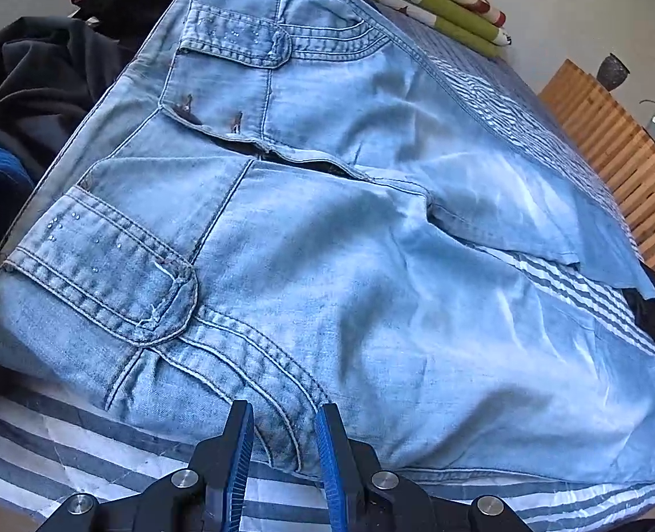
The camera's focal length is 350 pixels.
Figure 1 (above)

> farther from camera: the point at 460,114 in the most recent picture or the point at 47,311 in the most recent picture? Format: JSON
{"estimate": "point at 460,114 in the most recent picture"}
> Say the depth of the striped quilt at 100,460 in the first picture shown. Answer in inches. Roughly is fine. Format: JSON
{"estimate_in": 5}
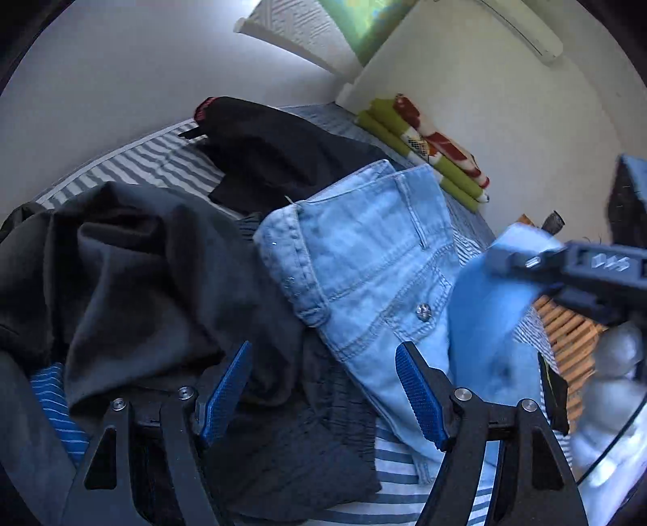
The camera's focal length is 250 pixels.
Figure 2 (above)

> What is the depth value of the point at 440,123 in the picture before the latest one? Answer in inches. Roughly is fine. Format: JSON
{"estimate_in": 15}
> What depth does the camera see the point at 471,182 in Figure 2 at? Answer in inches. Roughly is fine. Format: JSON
{"estimate_in": 46}
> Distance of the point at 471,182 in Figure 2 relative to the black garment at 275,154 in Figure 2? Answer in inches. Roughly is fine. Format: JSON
{"estimate_in": 52}
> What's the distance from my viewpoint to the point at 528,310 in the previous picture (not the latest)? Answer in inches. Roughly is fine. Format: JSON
{"estimate_in": 12}
